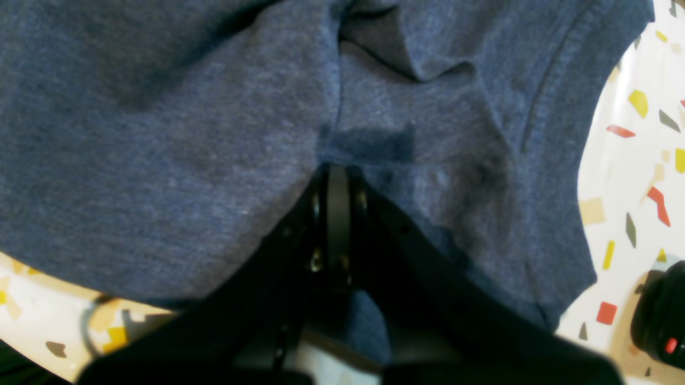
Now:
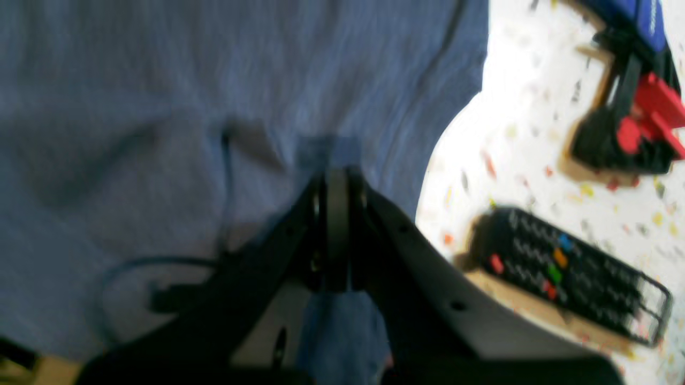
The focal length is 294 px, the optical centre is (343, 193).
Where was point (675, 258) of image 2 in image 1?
out of view
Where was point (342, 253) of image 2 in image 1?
on the gripper
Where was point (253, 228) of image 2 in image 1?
hidden
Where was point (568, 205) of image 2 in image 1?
out of view
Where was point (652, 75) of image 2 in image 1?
out of view
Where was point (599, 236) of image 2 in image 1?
out of view
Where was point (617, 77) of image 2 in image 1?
out of view
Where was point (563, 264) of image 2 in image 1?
out of view
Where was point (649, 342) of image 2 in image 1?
out of view
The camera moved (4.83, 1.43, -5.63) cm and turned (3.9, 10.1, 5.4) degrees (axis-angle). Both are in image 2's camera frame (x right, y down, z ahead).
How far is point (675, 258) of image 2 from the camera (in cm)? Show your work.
In image 1: out of view, so can't triangulate
Depth ≈ 23.6 cm
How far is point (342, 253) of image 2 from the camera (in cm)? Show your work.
In image 1: it moves with the camera, so can't triangulate
Depth ≈ 9.4 cm
